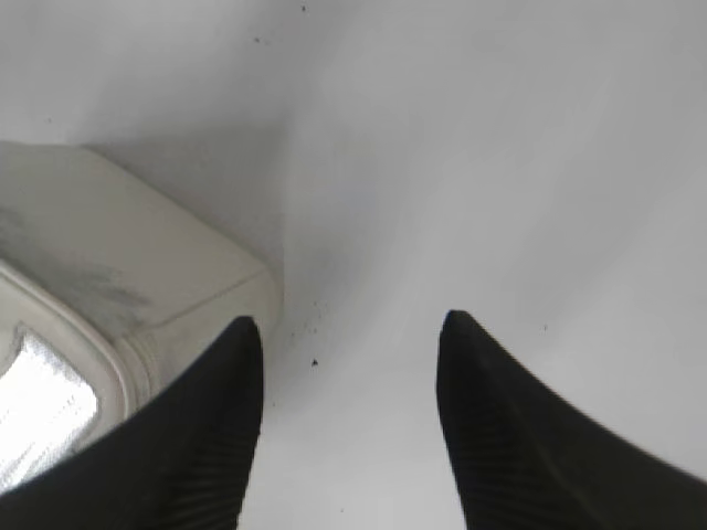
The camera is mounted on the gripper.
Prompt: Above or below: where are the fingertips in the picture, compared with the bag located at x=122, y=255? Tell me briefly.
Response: The fingertips appear below the bag located at x=122, y=255 in the picture.

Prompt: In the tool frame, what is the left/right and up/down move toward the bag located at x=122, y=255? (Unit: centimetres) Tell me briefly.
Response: You'd move 9.4cm to the left and 2.6cm down.

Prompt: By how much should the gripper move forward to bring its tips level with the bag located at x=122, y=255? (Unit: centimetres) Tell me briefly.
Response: That'd be 11.0cm.

